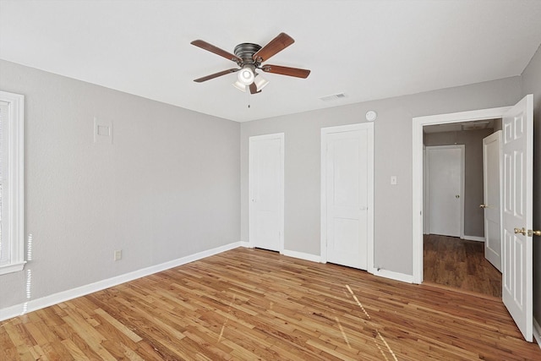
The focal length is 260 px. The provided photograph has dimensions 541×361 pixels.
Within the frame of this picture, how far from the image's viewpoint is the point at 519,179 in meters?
2.36

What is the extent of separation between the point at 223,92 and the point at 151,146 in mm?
1371

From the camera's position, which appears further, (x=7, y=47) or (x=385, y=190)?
(x=385, y=190)

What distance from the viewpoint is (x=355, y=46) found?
2332mm

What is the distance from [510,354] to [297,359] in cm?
170

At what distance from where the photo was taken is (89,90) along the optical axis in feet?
10.6

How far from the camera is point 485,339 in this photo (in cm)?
229

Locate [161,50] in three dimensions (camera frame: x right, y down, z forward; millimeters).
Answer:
(-1004, -1193, 2398)

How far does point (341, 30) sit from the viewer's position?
207cm

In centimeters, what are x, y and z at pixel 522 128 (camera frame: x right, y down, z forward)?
(222, -45, 230)

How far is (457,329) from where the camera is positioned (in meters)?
2.45

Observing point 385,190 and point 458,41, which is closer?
point 458,41

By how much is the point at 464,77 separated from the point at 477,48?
2.40 ft

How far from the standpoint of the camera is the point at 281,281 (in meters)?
3.59

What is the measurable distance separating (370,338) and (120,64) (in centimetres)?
358

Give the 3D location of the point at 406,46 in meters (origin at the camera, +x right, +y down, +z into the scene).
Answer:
(1.20, -1.19, 2.32)

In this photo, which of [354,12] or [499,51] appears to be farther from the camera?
[499,51]

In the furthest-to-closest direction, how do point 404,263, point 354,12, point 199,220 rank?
point 199,220 > point 404,263 > point 354,12

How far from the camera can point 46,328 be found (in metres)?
2.46

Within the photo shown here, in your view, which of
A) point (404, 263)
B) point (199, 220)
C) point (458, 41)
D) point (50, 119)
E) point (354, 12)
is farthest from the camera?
point (199, 220)

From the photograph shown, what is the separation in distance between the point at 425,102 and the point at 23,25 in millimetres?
4258

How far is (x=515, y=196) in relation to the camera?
2.46m

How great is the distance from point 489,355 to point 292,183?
3.28 m
